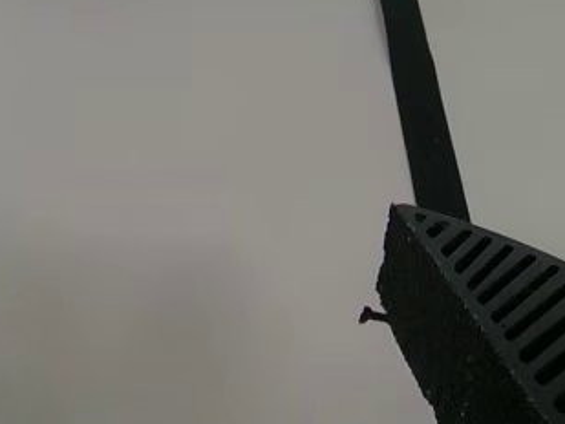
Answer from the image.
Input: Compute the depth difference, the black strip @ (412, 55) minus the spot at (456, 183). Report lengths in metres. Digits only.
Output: 0.058
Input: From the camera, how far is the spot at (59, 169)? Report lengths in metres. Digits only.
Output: 0.347
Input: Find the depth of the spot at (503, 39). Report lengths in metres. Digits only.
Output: 0.442
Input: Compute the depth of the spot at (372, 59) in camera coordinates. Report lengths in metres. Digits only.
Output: 0.420
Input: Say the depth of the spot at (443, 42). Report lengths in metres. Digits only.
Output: 0.435
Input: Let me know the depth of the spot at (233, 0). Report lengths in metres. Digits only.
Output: 0.444
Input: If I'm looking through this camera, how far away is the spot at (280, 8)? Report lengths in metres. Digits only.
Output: 0.444
